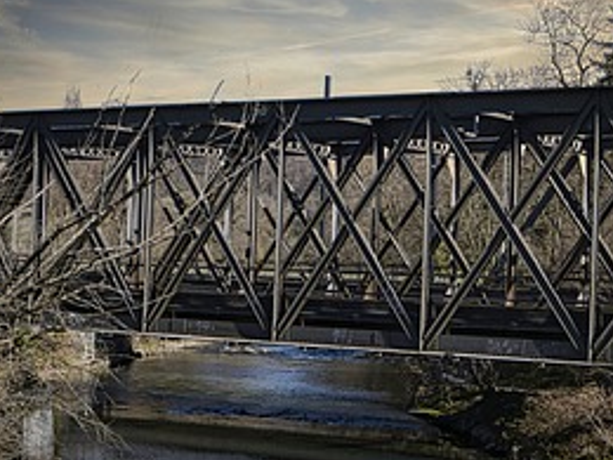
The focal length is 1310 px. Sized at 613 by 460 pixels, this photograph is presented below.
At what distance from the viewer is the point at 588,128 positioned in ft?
68.4

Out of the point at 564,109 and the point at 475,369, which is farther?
the point at 475,369

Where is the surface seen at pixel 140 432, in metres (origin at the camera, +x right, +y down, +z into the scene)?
(-3.76, 4.59, 29.62)

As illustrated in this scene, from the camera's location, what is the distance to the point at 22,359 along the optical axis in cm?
1620

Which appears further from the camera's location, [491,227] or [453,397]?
[491,227]

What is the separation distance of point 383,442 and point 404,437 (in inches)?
38.1

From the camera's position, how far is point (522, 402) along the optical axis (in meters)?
32.0

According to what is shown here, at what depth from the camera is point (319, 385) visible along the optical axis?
39.9 metres

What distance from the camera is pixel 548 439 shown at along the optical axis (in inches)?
1115

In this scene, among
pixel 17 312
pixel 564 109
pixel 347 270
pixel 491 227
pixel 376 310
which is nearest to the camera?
pixel 17 312

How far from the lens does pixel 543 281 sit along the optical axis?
63.7 ft

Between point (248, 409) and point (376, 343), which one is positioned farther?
point (248, 409)

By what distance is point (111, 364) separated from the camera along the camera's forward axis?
42909 millimetres

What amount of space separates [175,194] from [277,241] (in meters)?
1.99

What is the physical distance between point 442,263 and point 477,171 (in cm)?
2277

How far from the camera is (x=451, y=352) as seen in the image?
20.2 meters

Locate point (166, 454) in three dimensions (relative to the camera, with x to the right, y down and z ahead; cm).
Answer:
(-293, 468, 2733)

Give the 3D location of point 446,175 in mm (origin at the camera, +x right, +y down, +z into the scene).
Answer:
(6075, -2343, 56821)

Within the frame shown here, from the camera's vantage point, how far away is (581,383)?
102ft

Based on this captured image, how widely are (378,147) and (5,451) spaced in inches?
467

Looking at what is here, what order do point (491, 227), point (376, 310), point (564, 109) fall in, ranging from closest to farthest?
point (564, 109) → point (376, 310) → point (491, 227)

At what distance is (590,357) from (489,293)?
32.7ft

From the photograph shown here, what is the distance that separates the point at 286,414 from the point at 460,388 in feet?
19.4
